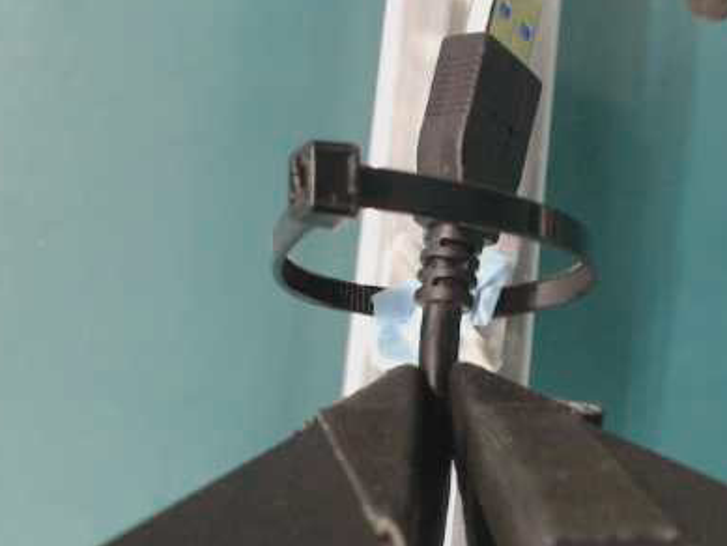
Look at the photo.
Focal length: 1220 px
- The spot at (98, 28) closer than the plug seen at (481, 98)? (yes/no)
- No
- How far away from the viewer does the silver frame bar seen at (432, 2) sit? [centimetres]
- 20.8 cm
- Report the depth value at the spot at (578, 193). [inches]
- 8.9 in
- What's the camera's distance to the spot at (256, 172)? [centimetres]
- 22.7 cm
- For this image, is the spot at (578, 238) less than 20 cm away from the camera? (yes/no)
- Yes
